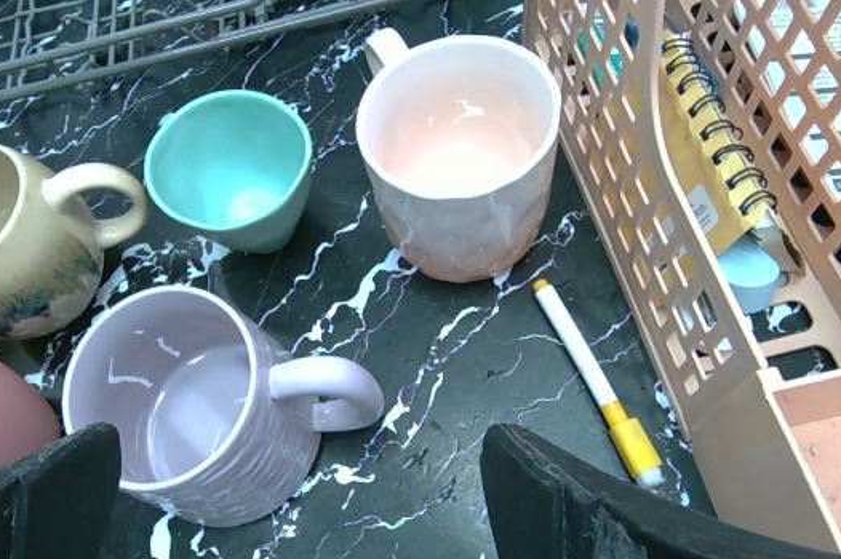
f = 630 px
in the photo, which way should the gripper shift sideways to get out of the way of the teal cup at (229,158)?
right
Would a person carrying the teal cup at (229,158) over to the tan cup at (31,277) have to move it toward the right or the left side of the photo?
left
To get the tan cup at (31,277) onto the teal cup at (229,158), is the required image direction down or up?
up
